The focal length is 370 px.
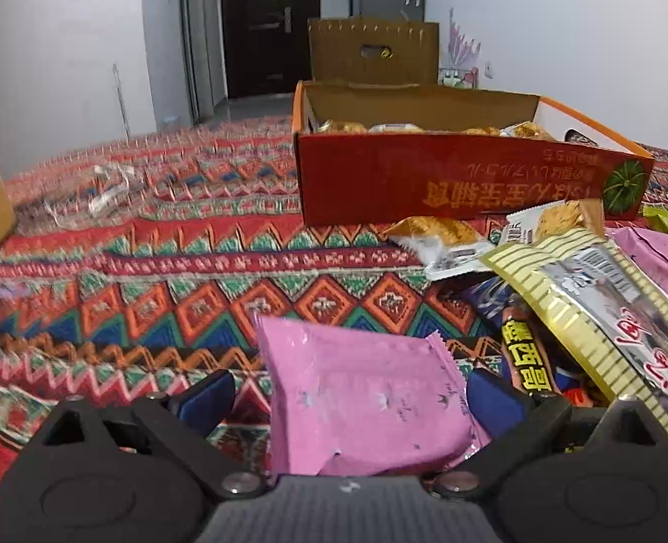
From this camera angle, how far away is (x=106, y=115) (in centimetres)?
219.4

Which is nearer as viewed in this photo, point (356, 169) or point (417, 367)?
point (417, 367)

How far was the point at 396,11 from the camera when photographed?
7.683 feet

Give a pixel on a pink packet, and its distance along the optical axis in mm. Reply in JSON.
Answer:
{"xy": [364, 399], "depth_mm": 120}

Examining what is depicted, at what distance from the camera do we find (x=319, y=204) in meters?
0.257

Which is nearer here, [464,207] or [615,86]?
[464,207]

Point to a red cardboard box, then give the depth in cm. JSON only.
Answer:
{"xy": [456, 182], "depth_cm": 25.2}

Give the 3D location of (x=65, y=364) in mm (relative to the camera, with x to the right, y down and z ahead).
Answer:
(-152, 51, 167)

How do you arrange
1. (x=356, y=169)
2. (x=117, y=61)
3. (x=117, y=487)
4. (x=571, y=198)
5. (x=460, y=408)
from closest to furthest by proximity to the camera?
(x=117, y=487)
(x=460, y=408)
(x=356, y=169)
(x=571, y=198)
(x=117, y=61)

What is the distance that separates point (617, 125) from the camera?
0.808 meters

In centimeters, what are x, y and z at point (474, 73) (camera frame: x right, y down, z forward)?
(73.5, -106.5, 170.1)

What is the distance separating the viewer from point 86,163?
1.460ft

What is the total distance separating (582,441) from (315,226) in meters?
0.222

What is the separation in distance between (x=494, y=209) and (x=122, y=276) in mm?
277

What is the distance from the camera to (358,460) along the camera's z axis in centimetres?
10.2

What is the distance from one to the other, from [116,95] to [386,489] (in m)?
2.894

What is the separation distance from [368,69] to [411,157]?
92.2 centimetres

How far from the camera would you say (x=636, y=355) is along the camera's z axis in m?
0.106

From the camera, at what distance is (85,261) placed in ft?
0.803
